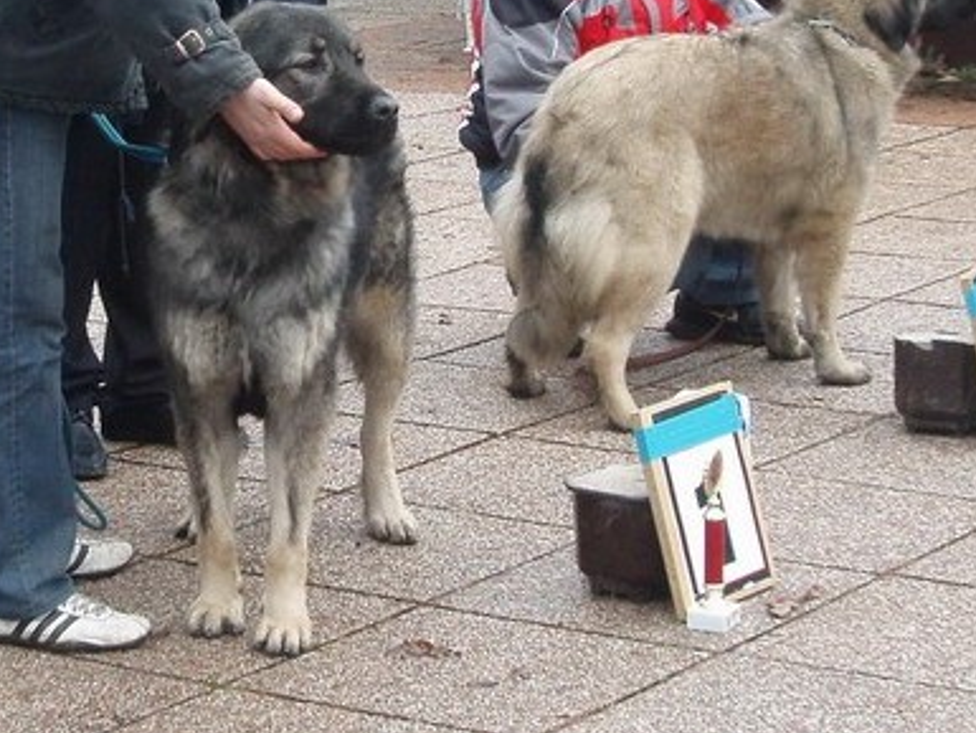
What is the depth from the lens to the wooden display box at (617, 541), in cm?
942.1
